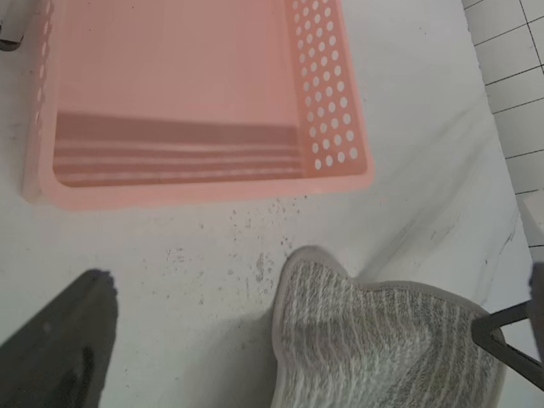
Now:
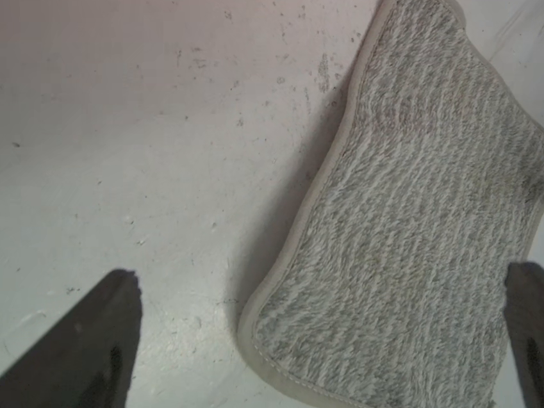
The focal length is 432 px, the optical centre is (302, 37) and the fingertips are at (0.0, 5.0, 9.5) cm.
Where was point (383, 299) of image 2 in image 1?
out of view
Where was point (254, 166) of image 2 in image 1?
[207, 336]
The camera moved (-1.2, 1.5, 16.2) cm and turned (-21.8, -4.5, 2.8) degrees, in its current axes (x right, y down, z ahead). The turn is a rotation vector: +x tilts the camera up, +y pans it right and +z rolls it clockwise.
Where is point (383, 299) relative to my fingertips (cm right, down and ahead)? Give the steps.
Same point in image 1: out of view, so can't triangulate
Depth by eye ≈ 25.1 cm
Right of the camera ≈ 4.7 cm
Down from the camera ≈ 14.3 cm
From the fingertips = (right, down, depth) − fingertips = (4.7, 14.3, 25.1) − (0.0, 5.0, 9.5) = (4.7, 9.3, 15.6) cm
Would closing now pinch that exact spot? no
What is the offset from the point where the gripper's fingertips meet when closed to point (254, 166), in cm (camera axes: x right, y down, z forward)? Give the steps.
Same point in image 1: (207, 336)
Lens distortion: small, but non-square pixels can throw off triangulation
Depth by eye ≈ 20.9 cm
Right of the camera ≈ -2.3 cm
Down from the camera ≈ 5.8 cm
From the fingertips = (right, down, depth) − fingertips = (-2.3, 5.8, 20.9) − (0.0, 5.0, 9.5) = (-2.3, 0.8, 11.4) cm
Would closing now pinch that exact spot? no
